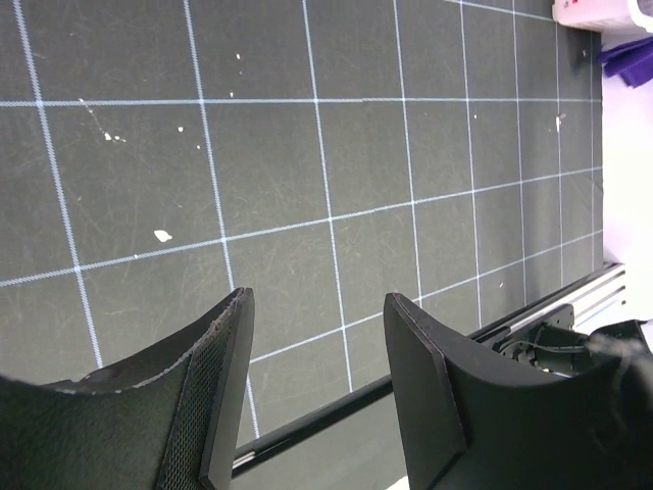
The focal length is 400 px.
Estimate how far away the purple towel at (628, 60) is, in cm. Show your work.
True size ≈ 7.1 cm
Edges: (624, 44), (635, 86)
Size in pixels = √((635 − 624)² + (86 − 44)²) = 43 px
Distance from the camera = focal length × true size / size in pixels = 400 × 7.1 / 43 = 66.0 cm
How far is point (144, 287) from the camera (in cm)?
29.4
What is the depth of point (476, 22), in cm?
47.2
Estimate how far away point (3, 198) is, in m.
0.245
